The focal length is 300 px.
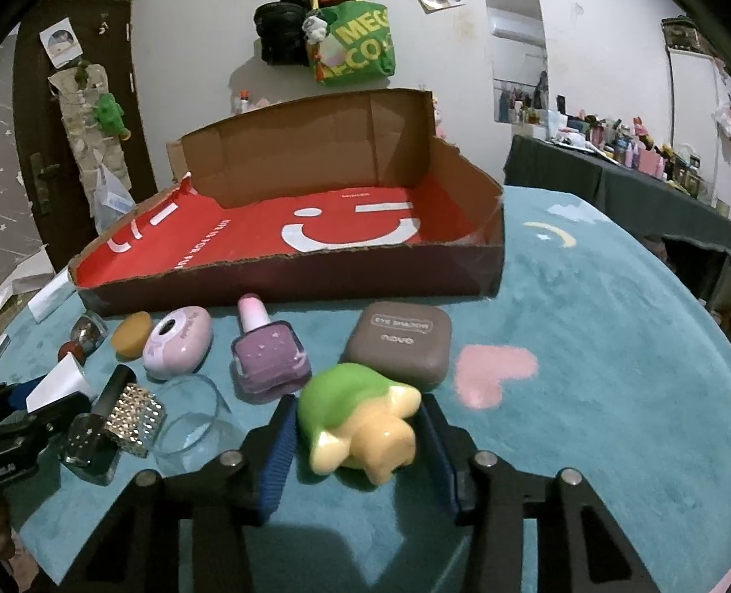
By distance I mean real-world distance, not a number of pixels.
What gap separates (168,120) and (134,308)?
5.026 feet

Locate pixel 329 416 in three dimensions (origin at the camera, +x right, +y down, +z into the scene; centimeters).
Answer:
(-1.2, 4.2, 9.9)

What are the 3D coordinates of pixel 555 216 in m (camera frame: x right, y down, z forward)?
(0.236, -0.105, 0.314)

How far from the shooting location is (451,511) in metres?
0.062

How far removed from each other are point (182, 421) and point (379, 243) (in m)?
0.199

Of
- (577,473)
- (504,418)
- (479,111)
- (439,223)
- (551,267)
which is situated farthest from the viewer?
(479,111)

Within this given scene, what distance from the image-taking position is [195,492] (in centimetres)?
5.5

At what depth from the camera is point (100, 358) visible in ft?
0.536

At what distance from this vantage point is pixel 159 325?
0.154 meters

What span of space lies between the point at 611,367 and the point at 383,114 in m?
0.360

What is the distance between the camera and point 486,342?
0.502ft

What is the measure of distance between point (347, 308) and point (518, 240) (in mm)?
179

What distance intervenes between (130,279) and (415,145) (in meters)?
0.350

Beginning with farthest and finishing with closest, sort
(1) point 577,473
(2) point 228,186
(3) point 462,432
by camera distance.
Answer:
(2) point 228,186, (3) point 462,432, (1) point 577,473

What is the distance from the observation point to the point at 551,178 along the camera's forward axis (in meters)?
0.897

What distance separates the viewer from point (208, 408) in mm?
130

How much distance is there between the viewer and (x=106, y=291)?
18.2 cm

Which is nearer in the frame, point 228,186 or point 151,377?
point 151,377

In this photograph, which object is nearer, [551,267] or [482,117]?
[551,267]

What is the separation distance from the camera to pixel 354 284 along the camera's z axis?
0.597ft

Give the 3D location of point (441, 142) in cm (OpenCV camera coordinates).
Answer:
(7.7, -15.9, 27.3)

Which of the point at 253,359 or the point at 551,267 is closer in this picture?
the point at 253,359

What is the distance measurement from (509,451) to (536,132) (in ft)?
4.706
